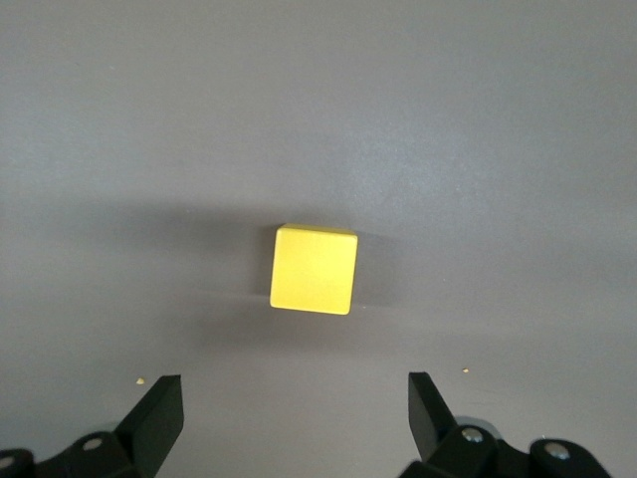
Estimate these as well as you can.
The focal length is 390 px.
<question>How far to go forward till I'm level with the small bright yellow cube?
Options: 0.117 m | 0.074 m</question>
<answer>0.074 m</answer>
<question>How far left/right must the TCP travel to sit in line with the small bright yellow cube?</question>
<answer>0.008 m to the right</answer>
<question>Is the small bright yellow cube higher or lower than the gripper's aim point in the wrist camera, and by what distance?
Options: 0.041 m down | 0.041 m up</question>
<answer>0.041 m up</answer>
